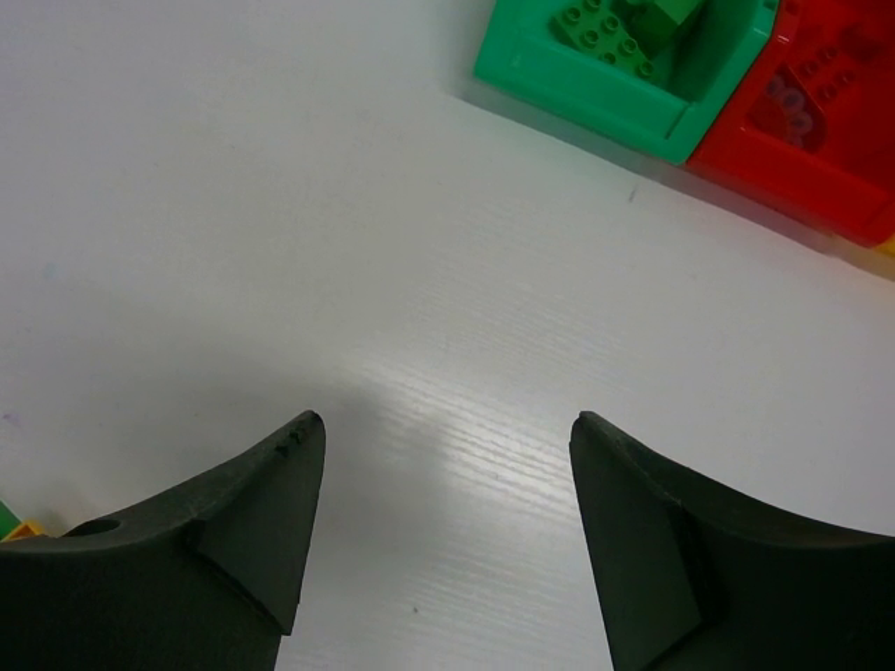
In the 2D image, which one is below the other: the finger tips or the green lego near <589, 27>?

the finger tips

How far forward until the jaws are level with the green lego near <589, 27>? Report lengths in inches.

9.9

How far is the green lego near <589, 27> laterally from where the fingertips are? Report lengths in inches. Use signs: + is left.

-3.1

